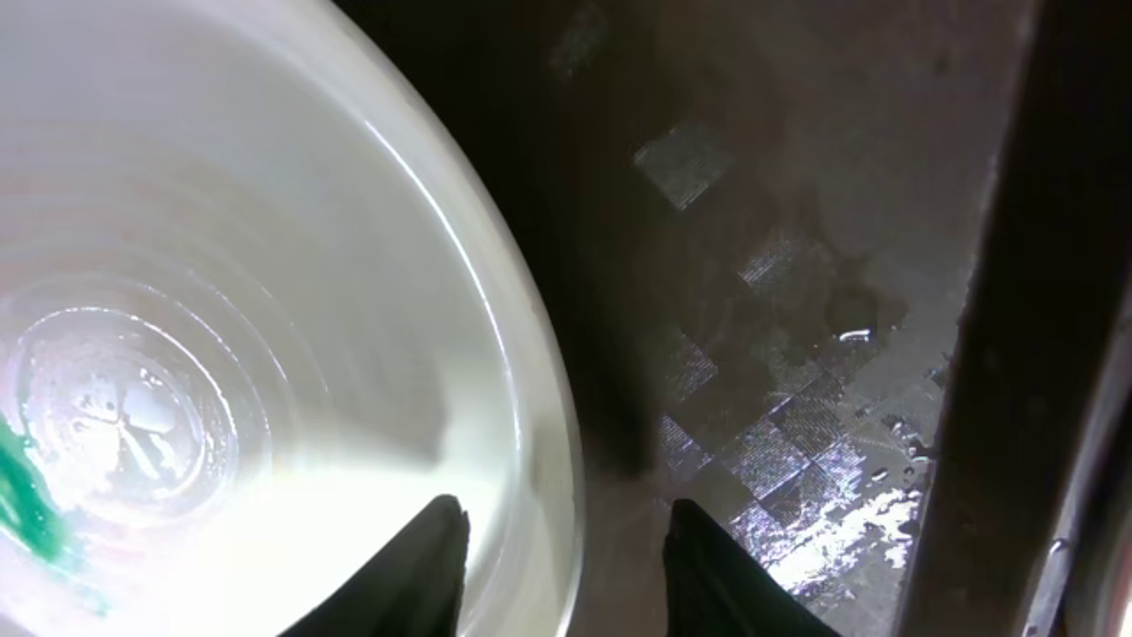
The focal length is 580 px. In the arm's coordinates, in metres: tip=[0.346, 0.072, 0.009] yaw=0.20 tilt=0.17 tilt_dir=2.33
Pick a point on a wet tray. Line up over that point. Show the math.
Wet tray: at (777, 354)
Spot straight below the gripper: (567, 478)
Gap right in the image ≈ 0.037 m
Gap up in the image ≈ 0.025 m
Image right, in the arm's axes = (cos(yaw), sin(yaw)) = (cos(0.20), sin(0.20)) = (0.980, 0.199)
Image up, in the arm's axes = (-sin(yaw), cos(yaw)) = (-0.199, 0.980)
Move = gap right × image right + gap up × image up = 0.037 × (0.980, 0.199) + 0.025 × (-0.199, 0.980) = (0.031, 0.032) m
New position = tip + move = (0.346, 0.072) + (0.031, 0.032) = (0.377, 0.104) m
Length of the move = √(0.031² + 0.032²) = 0.045 m
Lined up already (within 0.02 m)? 0.045 ≥ 0.02, so no
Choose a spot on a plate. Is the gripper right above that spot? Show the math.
Plate: at (232, 354)
Spot straight below the gripper: (567, 478)
Gap right in the image ≈ -0.064 m
Gap up in the image ≈ 0.022 m
Image right, in the arm's axes = (cos(yaw), sin(yaw)) = (cos(0.20), sin(0.20)) = (0.980, 0.199)
Image up, in the arm's axes = (-sin(yaw), cos(yaw)) = (-0.199, 0.980)
Move = gap right × image right + gap up × image up = -0.064 × (0.980, 0.199) + 0.022 × (-0.199, 0.980) = (-0.067, 0.009) m
New position = tip + move = (0.346, 0.072) + (-0.067, 0.009) = (0.279, 0.081) m
Length of the move = √((-0.067)² + 0.009²) = 0.068 m
Lined up (within 0.02 m)? 0.068 ≥ 0.02, so no
